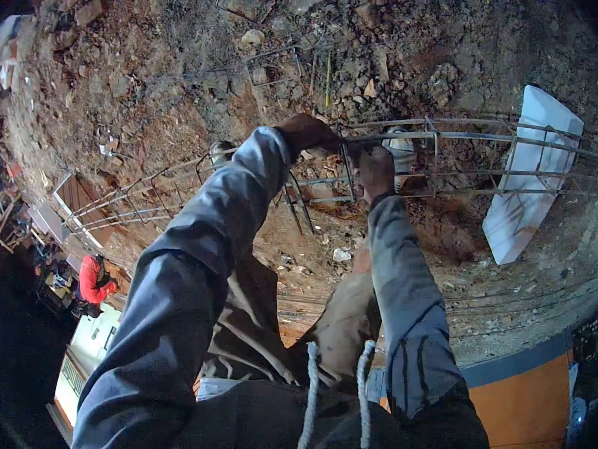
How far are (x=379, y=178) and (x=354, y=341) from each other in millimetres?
319

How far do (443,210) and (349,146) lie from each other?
59.1 cm

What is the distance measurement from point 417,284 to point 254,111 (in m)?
0.655

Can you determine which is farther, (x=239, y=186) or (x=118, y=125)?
(x=118, y=125)

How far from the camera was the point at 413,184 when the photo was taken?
2.331 ft

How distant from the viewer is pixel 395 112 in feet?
1.724

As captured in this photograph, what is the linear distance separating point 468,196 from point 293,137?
0.719 m

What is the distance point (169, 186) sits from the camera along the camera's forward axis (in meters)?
0.926

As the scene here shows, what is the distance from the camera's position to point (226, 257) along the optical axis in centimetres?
24.0

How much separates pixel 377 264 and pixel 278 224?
0.722 metres

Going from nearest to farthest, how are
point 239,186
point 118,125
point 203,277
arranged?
point 203,277 < point 239,186 < point 118,125

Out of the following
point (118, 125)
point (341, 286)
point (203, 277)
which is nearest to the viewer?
point (203, 277)

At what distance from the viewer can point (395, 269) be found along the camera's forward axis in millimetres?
306

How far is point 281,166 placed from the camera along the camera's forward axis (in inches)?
11.35

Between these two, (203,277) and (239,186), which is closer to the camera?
(203,277)

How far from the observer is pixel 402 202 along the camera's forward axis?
1.136ft

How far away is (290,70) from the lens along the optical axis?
1.707 ft

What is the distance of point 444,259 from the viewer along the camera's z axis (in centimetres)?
95.7

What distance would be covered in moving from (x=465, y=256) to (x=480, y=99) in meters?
0.784

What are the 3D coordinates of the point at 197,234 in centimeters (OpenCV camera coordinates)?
(-10.0, 1.1, 21.3)

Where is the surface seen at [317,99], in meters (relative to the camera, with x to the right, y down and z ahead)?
(0.054, -0.350, 0.580)

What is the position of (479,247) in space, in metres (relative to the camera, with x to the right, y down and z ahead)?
(0.857, 0.113, 0.839)
